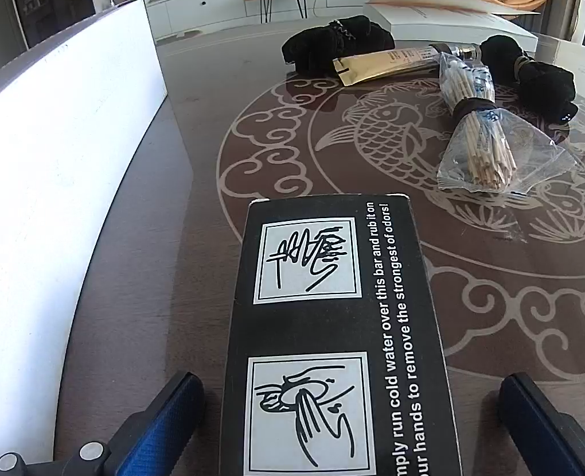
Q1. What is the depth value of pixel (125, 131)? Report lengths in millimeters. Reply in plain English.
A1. I'd estimate 223 mm.

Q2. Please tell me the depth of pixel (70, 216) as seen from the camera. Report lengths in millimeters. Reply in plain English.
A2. 156 mm.

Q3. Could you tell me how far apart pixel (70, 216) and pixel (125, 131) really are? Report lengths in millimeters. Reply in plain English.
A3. Roughly 91 mm.

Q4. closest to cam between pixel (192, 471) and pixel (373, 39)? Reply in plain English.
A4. Pixel (192, 471), it seems.

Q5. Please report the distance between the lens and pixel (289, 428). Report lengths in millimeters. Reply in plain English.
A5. That's 73 mm.

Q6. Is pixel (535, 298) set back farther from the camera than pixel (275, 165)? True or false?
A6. false

